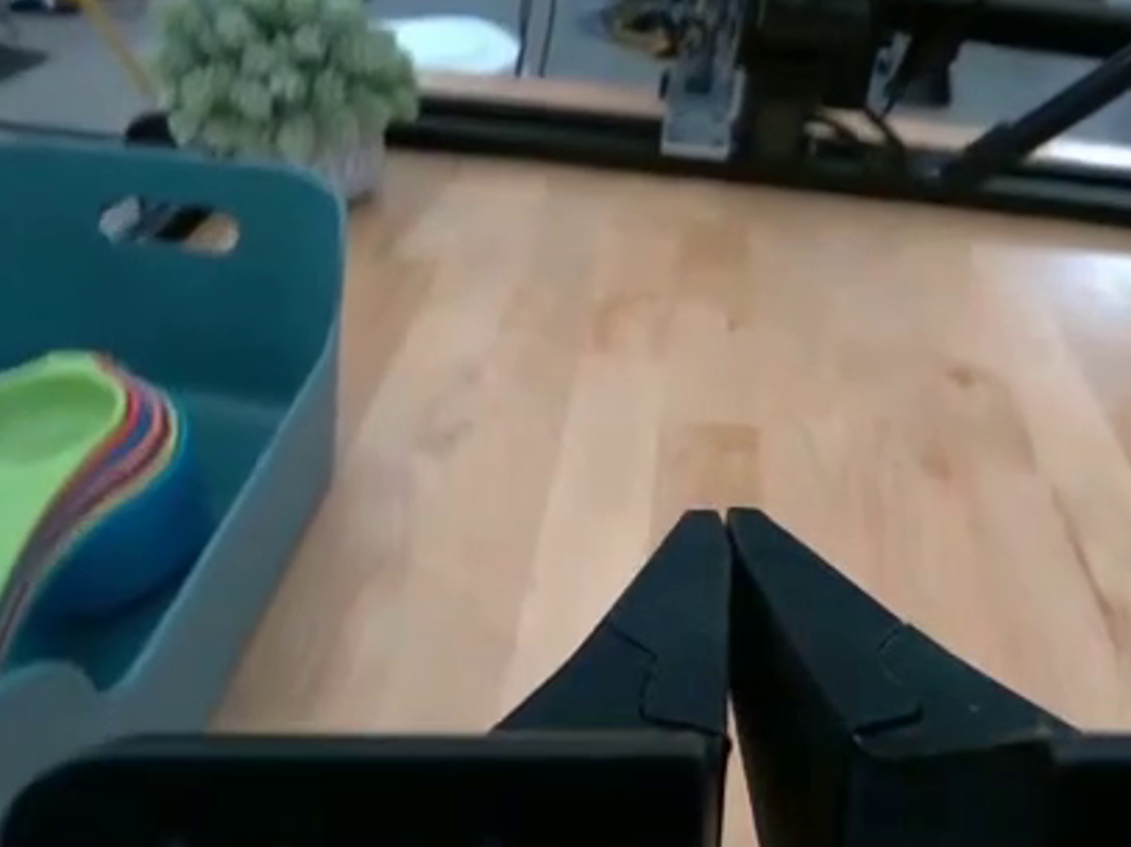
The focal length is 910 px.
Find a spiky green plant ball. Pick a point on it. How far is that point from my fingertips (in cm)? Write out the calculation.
Where the fingertips would meet: pixel (726, 565), depth ≈ 11.0 cm
Spiky green plant ball: pixel (285, 79), depth ≈ 49.8 cm
Forward = object depth - fingertip depth = 49.8 - 11.0 = 38.8 cm
Right of the fingertips ≈ -20.8 cm
Down from the fingertips ≈ -20.1 cm
Straight-line distance = sqrt(forward^2 + right^2 + down^2) = sqrt(38.8^2 + (-20.8)^2 + (-20.1)^2) = 48.4 cm
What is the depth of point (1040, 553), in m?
0.392
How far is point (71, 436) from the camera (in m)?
0.299
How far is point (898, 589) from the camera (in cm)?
37.0
